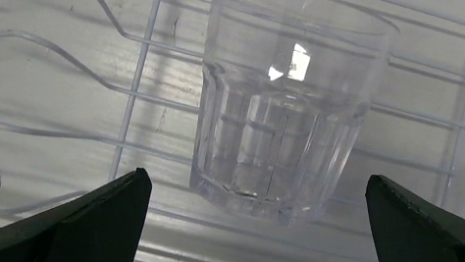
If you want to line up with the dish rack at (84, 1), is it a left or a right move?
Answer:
Left
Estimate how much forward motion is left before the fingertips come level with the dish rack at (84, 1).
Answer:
Around 5.0 inches
